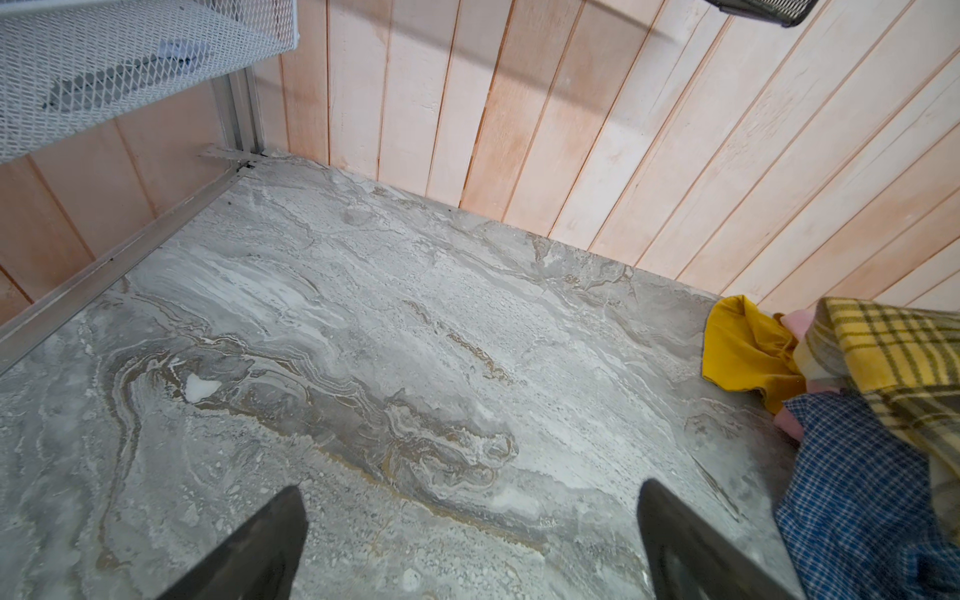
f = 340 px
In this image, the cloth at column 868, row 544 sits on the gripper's right.
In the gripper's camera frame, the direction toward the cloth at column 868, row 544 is down.
